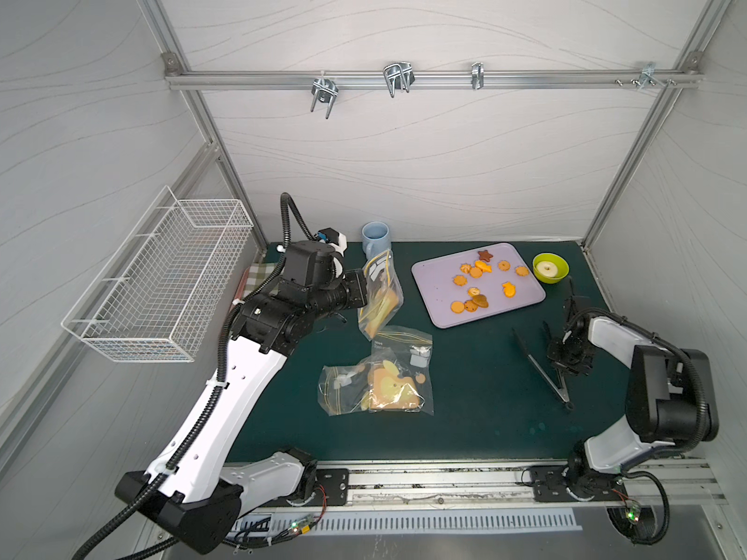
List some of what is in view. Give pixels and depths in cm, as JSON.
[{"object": "clear zip bag with duck", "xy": [380, 382], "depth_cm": 86.1}]
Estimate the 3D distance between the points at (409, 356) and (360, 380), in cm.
14.9
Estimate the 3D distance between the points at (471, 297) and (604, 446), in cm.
55.5
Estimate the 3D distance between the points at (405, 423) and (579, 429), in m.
0.425
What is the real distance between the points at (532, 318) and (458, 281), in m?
0.253
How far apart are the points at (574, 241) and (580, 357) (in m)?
0.603
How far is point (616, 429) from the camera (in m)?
0.580
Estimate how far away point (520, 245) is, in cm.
123.6
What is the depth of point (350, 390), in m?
0.832
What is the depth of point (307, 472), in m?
0.657
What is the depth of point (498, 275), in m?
1.159
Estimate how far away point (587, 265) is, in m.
1.187
